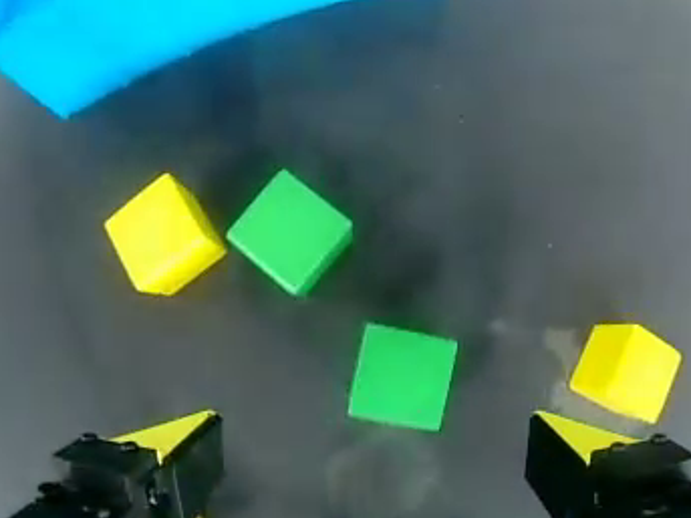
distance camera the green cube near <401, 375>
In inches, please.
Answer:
I'd say 4.9 in.
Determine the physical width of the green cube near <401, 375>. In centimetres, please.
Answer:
Roughly 2.9 cm.
